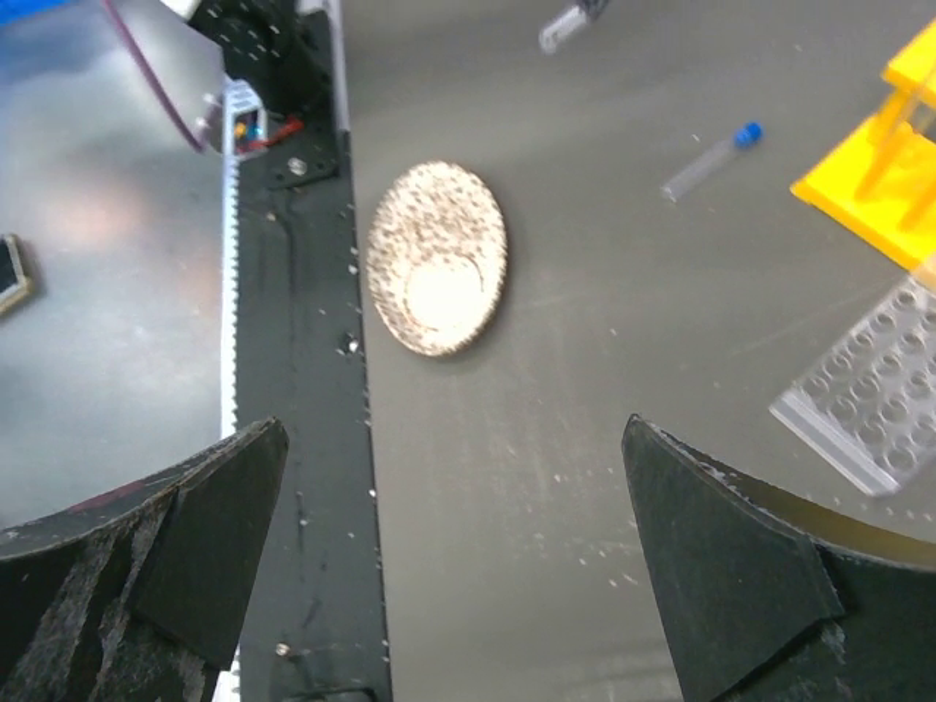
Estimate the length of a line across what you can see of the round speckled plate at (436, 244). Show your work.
True size ~ 11.6 cm
Edges: (367, 259), (506, 259)
Apparent size = 506 - 367 = 139 px
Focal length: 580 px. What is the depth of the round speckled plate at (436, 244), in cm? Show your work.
Distance = focal length * true size / apparent size = 580 * 11.6 / 139 = 48.4 cm
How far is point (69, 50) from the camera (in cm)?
66.3
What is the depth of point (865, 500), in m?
0.346
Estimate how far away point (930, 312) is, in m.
0.339
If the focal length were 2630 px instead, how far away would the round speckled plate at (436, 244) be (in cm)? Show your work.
Distance = focal length * true size / apparent size = 2630 * 11.6 / 139 = 219.5 cm
